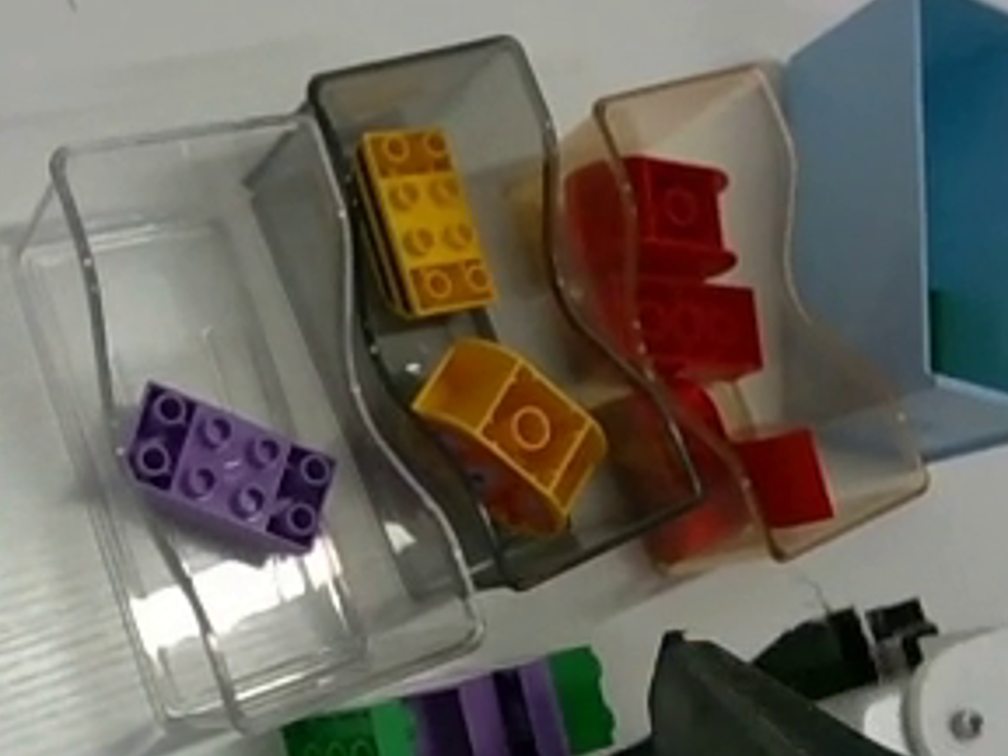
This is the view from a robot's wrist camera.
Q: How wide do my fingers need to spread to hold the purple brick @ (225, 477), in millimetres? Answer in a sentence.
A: The true width of the purple brick @ (225, 477) is 35 mm.
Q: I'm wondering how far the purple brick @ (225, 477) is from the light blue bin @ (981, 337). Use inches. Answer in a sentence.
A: In the real scene, the light blue bin @ (981, 337) and the purple brick @ (225, 477) are separated by 12.7 in, point to point.
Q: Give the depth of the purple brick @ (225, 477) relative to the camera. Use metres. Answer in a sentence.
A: Seen from the camera, the purple brick @ (225, 477) lies at a depth of 0.405 m.
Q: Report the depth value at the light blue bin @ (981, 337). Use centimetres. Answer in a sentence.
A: From where the picture was taken, the light blue bin @ (981, 337) is about 54.2 cm away.
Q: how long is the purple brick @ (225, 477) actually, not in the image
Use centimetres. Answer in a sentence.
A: Measured along its longest side, the purple brick @ (225, 477) is about 6.1 cm.
